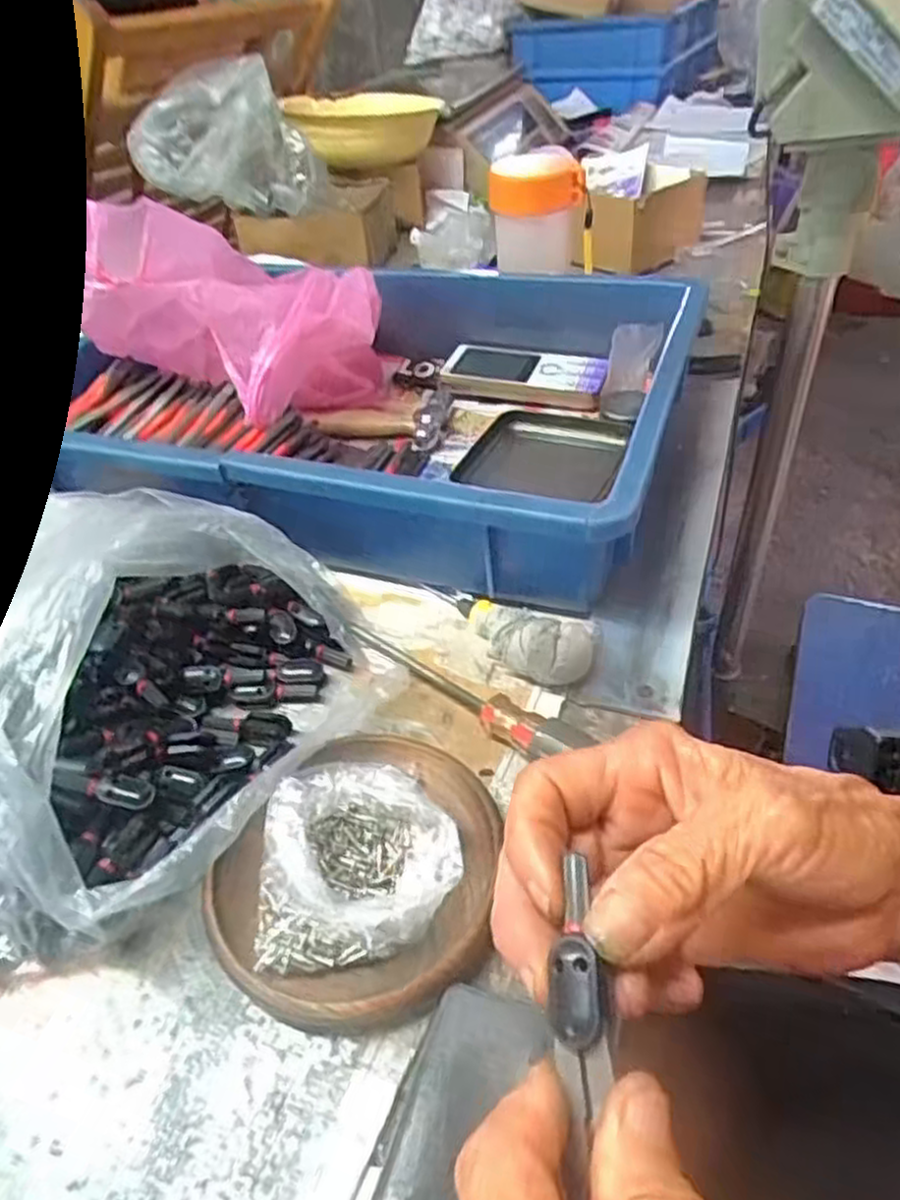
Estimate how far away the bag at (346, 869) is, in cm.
29.3
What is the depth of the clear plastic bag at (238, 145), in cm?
75.4
